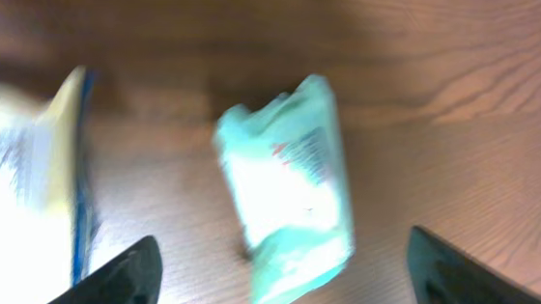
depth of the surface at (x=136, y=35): 145 mm
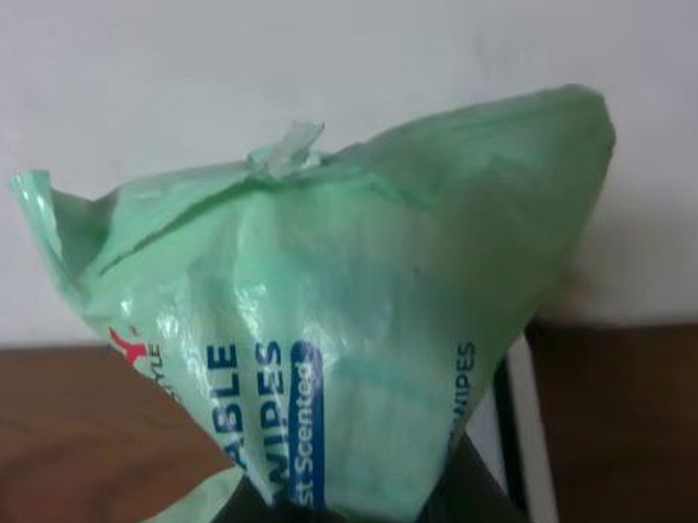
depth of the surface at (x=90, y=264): 72 mm
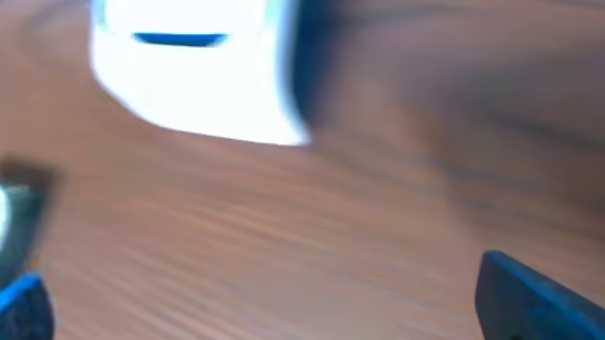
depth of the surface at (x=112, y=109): 286 mm
